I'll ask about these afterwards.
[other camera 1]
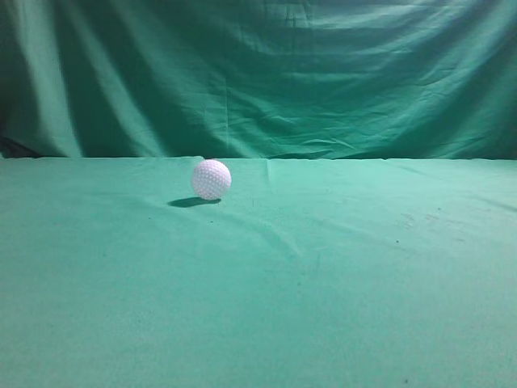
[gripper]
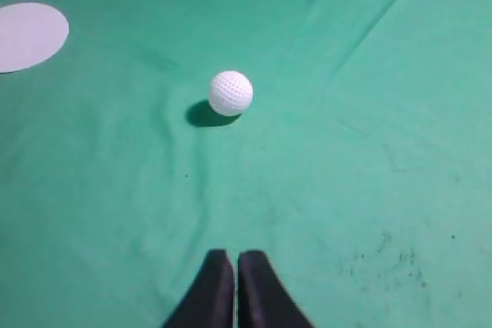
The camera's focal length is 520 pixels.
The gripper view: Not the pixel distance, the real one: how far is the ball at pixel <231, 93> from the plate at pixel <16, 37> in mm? 313 millimetres
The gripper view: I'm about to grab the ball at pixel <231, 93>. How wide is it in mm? 40 millimetres
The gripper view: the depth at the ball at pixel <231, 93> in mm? 454 millimetres
